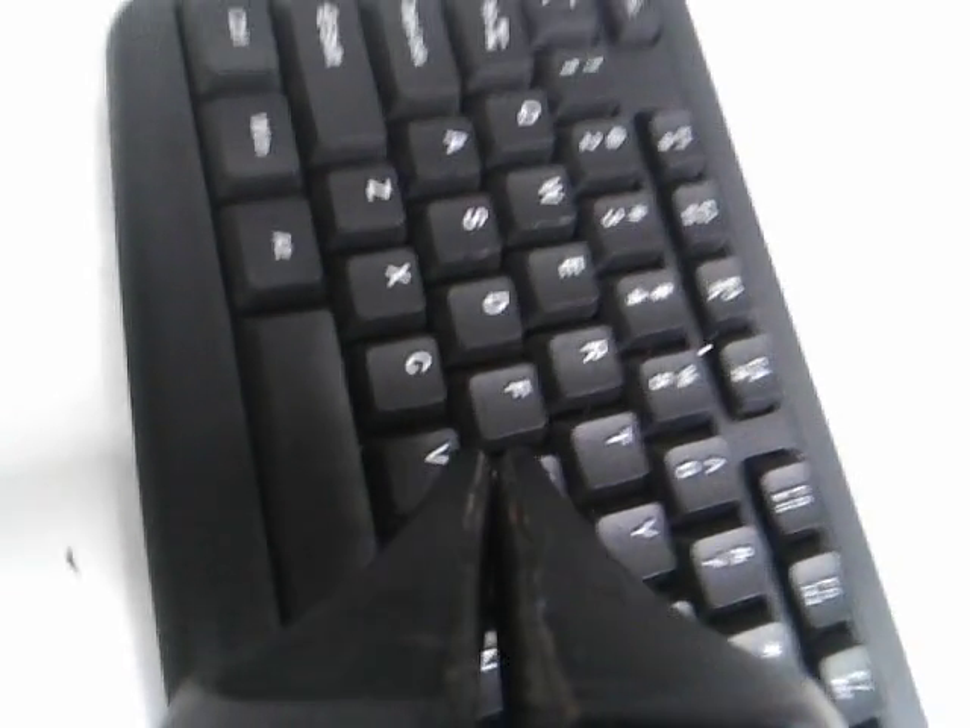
[request] As viewed from the wrist camera, by how much is the keyboard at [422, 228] above or below the gripper's line? Roughly is fine.
[reply] Should be 4 cm up.
[request] left or right to line up w/ the keyboard?
[reply] Pretty sure it's left.
[request] What's the forward offset of the keyboard from the fingertips along the tool axis? Roughly is fine.
[reply] 6 cm in the pointing direction.
